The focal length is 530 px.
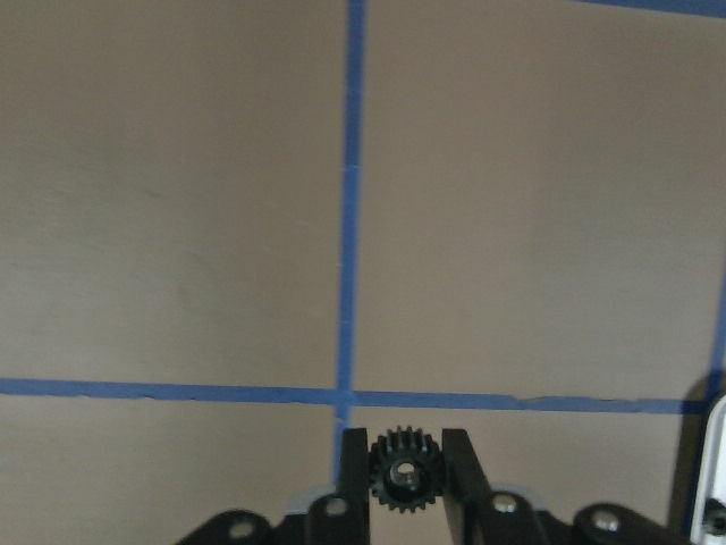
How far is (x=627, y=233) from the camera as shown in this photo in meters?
0.32

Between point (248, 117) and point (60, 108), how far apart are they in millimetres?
98

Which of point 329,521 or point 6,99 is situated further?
point 6,99

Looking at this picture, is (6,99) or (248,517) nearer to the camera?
(248,517)

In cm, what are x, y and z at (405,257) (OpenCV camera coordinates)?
(2.3, -0.9, 30.6)

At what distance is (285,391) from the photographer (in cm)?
31.6

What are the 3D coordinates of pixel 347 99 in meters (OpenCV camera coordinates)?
(-0.010, -0.094, 0.287)

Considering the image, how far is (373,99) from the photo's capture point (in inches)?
11.32

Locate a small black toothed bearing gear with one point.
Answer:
(401, 470)

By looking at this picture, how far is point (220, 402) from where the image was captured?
31.4 centimetres

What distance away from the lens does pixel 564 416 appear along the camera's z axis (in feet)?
1.10

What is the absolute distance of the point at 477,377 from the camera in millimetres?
325

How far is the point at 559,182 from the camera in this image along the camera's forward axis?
12.01 inches

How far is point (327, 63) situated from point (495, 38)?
0.09 meters

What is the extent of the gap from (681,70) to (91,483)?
16.60 inches

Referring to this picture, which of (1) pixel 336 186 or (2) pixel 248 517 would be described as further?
(1) pixel 336 186

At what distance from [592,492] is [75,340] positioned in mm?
336

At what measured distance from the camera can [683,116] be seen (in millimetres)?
303
